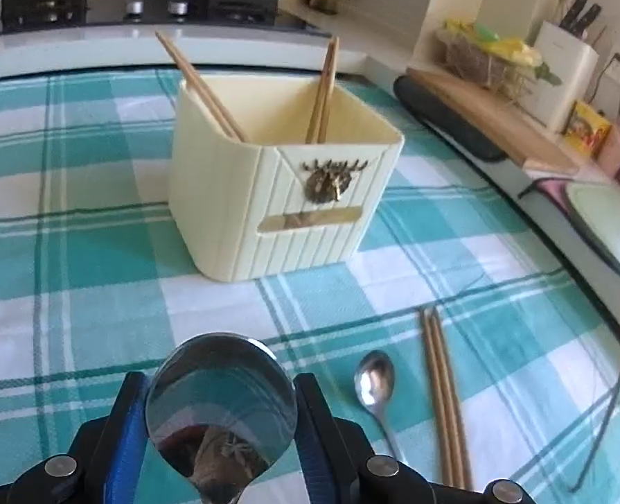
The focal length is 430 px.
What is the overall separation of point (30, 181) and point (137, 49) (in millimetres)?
357

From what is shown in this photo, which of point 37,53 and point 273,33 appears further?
point 273,33

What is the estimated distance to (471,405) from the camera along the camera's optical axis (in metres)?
0.319

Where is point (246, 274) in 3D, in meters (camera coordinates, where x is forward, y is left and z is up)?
(0.341, 0.050, -0.018)

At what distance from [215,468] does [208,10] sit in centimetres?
95.4

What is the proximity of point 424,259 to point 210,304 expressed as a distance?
0.238m

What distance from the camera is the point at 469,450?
287mm

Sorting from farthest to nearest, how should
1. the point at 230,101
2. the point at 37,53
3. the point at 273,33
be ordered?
1. the point at 273,33
2. the point at 37,53
3. the point at 230,101

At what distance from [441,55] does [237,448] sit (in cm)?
114.7

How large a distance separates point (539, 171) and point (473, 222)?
18.3 cm

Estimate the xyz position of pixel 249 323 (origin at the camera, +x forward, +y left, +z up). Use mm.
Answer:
(316, 45, -53)

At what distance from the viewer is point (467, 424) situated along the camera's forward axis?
0.996 ft

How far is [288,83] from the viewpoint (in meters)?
0.378

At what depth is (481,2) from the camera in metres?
0.972

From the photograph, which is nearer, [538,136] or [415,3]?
[538,136]

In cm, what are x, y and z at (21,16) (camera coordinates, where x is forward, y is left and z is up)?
(60.3, 52.8, 48.0)

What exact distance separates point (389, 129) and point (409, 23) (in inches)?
32.68

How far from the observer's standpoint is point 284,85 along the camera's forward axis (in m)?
0.377

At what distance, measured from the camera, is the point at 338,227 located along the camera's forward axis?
0.356 metres

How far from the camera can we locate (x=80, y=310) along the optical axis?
274mm

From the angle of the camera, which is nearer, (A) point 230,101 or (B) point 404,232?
(A) point 230,101

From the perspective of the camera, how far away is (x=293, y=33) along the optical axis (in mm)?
818

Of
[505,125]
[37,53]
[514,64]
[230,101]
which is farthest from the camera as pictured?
[514,64]
